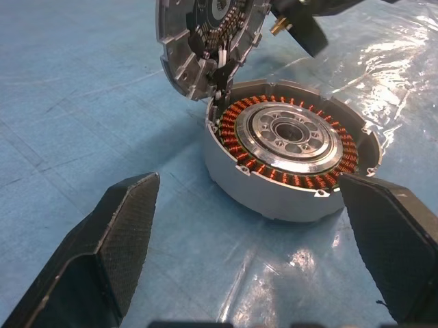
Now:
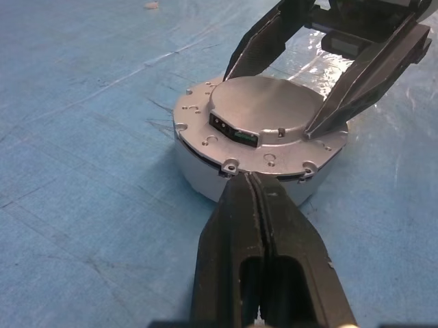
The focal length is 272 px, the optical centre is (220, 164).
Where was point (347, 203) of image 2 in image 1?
hidden
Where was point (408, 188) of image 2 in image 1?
out of view
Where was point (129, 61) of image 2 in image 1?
hidden
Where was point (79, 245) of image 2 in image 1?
hidden
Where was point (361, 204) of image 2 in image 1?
hidden
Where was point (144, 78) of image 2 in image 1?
hidden
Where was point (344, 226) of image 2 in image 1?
hidden
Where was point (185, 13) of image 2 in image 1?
hidden
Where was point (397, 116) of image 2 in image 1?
out of view
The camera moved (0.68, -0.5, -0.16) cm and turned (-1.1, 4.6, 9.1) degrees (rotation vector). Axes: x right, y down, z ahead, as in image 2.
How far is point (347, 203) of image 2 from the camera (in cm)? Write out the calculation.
Same point in image 1: hidden, so can't triangulate
Depth by eye ≈ 15.4 cm
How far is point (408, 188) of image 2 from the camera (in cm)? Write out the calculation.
Same point in image 1: out of view, so can't triangulate
Depth by eye ≈ 16.3 cm
